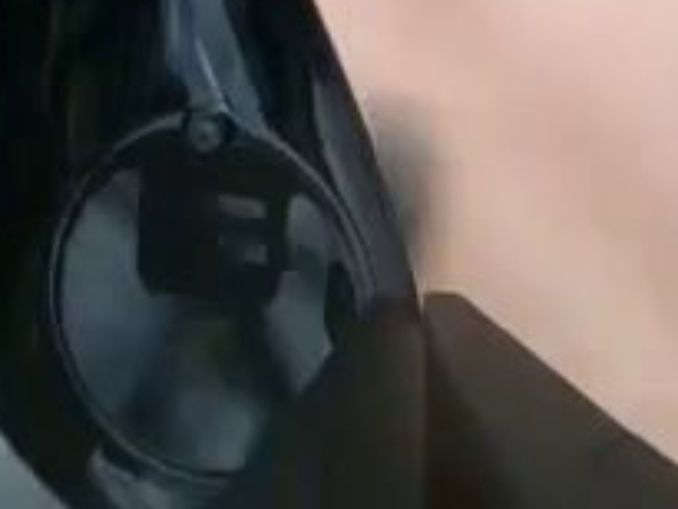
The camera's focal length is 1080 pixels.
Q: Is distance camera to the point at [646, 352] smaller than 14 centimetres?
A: No
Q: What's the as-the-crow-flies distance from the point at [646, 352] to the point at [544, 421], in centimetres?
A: Roughly 28.4 centimetres
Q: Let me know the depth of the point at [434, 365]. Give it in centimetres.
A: Roughly 9.1 centimetres
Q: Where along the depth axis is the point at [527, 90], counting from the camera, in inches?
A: Roughly 15.1 inches
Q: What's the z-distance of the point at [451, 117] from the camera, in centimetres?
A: Roughly 40.7 centimetres
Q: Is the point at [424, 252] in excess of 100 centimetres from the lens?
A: No
